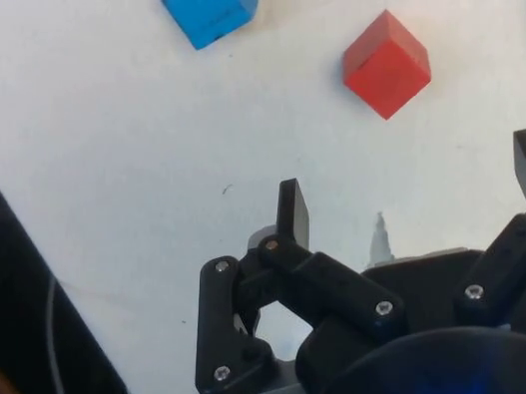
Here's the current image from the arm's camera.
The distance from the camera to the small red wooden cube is 0.452 metres.
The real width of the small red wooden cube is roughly 0.064 metres.
